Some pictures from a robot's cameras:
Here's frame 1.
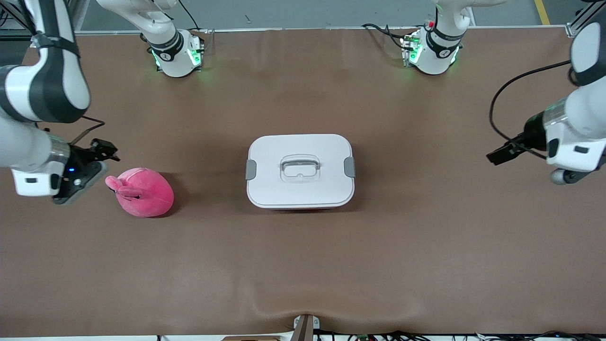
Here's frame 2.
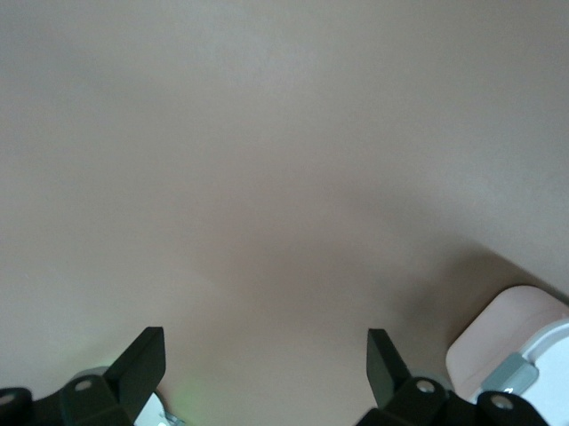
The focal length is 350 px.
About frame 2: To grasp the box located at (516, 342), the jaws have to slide right.
